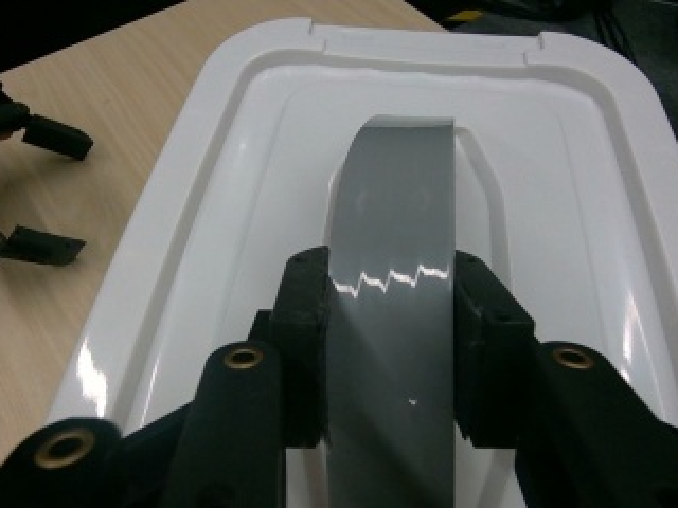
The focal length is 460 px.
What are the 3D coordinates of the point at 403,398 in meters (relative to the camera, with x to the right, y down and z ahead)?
(0.010, 0.023, 0.074)

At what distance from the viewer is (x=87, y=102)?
37.9 centimetres

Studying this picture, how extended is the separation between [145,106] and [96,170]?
70 mm

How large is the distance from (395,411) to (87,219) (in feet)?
1.024

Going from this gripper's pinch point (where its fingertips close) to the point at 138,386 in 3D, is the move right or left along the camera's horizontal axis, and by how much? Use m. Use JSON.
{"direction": "left", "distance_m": 0.054}

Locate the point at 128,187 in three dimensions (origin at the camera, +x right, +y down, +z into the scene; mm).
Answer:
(-153, -49, 335)

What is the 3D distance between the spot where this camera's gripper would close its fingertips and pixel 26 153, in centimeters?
35.5

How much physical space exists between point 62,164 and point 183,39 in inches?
6.42

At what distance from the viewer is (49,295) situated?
29.2cm

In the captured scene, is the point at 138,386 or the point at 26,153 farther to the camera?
the point at 26,153

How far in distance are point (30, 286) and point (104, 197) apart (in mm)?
77

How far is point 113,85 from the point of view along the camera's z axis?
15.32 inches

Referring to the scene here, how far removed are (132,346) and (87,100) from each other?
35.5 centimetres

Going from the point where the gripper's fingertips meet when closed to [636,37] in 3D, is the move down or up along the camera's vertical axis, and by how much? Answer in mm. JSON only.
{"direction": "up", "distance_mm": 709}

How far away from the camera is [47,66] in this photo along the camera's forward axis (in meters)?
0.402

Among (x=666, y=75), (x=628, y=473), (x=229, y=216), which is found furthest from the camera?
(x=666, y=75)

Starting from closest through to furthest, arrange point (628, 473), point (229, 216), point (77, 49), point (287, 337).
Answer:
point (628, 473), point (287, 337), point (229, 216), point (77, 49)

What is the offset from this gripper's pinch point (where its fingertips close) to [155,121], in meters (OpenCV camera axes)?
(-0.156, -0.113, 0.255)

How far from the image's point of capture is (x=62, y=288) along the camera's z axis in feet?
0.967

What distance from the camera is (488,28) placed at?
1.506 metres

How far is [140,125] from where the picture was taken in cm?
36.5

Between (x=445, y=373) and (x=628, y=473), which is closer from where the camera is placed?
(x=628, y=473)

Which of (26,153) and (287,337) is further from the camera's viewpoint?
(26,153)

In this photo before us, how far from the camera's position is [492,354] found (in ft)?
0.225

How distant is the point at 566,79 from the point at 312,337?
0.157 meters

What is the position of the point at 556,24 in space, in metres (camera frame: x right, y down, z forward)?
(0.721, -0.763, 1.515)

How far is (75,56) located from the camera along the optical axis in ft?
1.338
